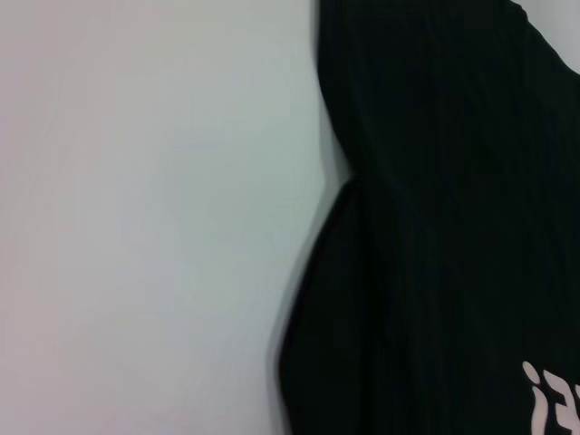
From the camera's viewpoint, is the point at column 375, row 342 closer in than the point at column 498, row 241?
yes

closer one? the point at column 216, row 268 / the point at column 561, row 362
the point at column 216, row 268

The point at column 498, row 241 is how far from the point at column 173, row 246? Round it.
0.24 m

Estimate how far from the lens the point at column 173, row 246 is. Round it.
0.19 m

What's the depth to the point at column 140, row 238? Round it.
0.18 m

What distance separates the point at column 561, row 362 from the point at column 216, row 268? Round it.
0.25 m

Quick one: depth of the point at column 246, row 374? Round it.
0.19 m

